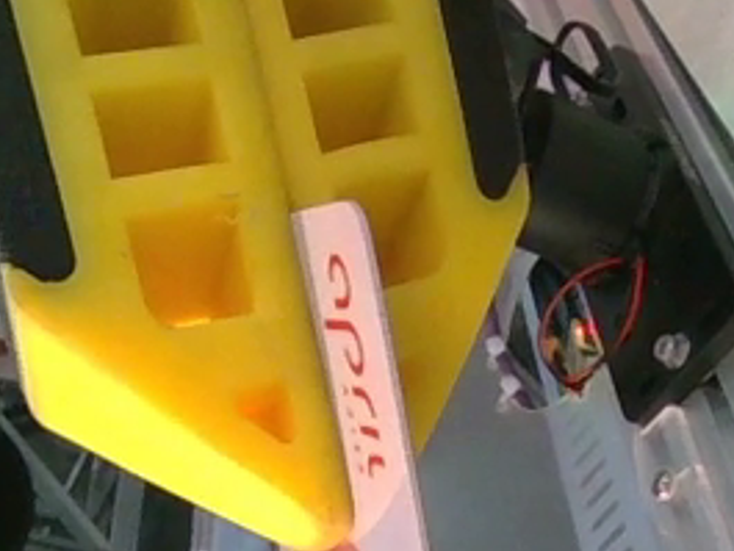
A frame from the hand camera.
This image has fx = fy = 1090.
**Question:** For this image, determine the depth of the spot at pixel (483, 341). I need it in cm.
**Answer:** The spot at pixel (483, 341) sits about 56.3 centimeters away.

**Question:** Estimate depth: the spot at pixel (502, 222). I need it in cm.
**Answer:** Estimated at 10.8 centimeters.

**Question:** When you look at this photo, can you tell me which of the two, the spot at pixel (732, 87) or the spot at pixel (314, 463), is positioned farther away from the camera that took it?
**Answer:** The spot at pixel (732, 87) is further.

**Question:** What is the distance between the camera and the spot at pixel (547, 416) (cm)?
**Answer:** Its depth is about 47.5 centimeters.

